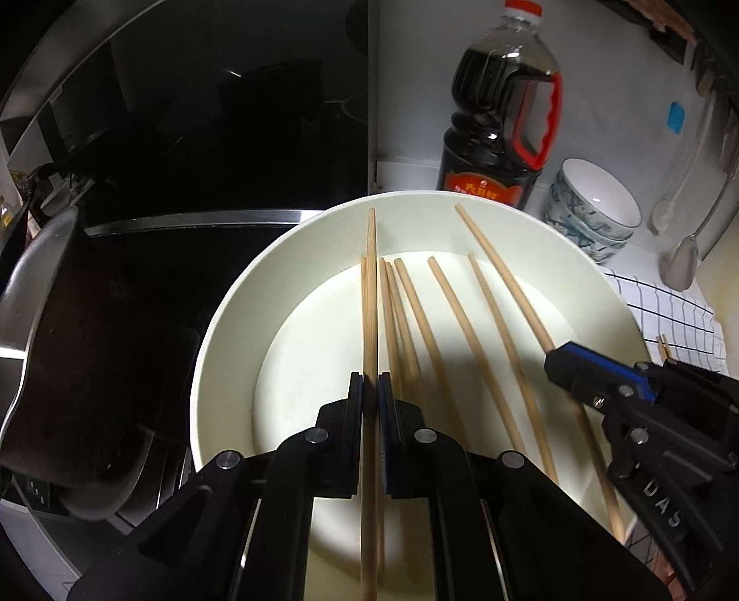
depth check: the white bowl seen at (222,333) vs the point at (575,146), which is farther The point at (575,146)
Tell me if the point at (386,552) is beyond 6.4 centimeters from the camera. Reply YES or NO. YES
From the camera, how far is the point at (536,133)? Around 24.7 centimeters
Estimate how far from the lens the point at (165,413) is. Around 14.7 centimeters
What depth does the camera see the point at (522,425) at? Around 16.1 centimeters
